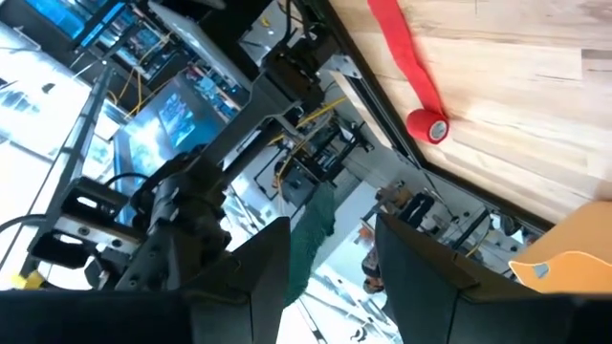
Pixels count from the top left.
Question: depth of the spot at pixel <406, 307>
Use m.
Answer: 0.085

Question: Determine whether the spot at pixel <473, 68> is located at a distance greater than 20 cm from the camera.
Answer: yes

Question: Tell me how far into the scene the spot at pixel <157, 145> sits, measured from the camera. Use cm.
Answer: 105.9

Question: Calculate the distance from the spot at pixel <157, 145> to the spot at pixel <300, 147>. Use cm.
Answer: 394.0

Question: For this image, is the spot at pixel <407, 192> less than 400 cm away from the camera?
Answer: no

